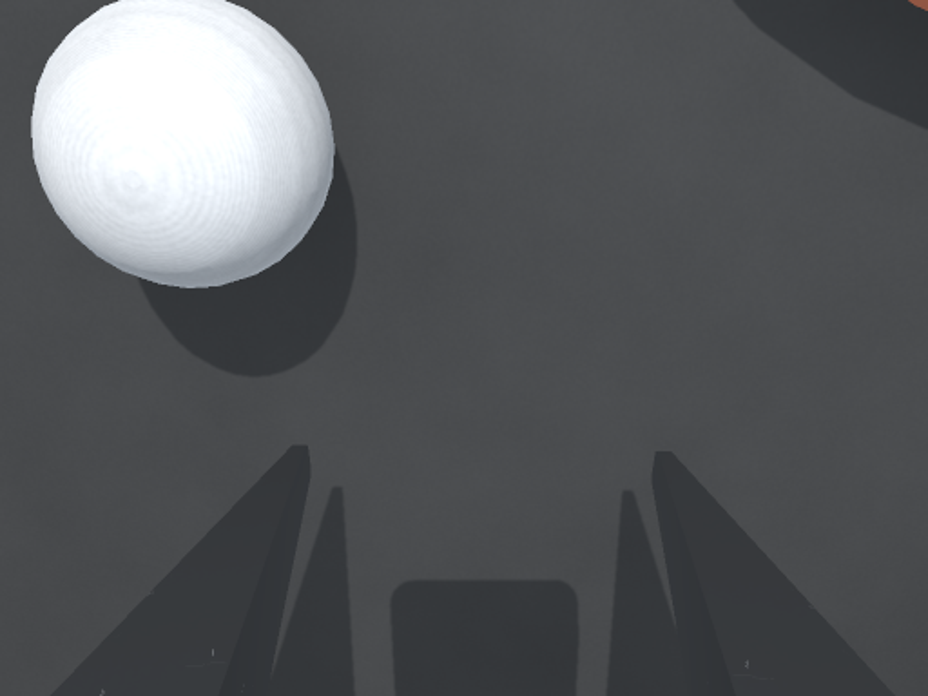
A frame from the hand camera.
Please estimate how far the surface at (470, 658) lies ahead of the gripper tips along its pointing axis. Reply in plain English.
To be level with the surface at (470, 658), the gripper must still advance 1.5 cm.
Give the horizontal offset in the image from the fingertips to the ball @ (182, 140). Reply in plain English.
Taken left-right from the claw, the ball @ (182, 140) is located 3.9 cm left.
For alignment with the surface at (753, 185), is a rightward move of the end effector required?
yes
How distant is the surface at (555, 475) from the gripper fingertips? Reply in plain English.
The distance from the fingertips to the surface at (555, 475) is 3.7 cm.
